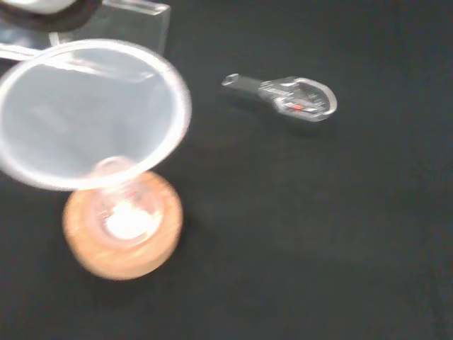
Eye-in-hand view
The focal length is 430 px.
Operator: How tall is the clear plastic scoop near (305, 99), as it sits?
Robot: 0.023 m
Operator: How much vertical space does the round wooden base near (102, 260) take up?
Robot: 0.033 m
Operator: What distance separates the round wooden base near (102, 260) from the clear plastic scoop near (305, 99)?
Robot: 0.237 m
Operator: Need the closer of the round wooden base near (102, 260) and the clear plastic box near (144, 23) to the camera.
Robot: The round wooden base
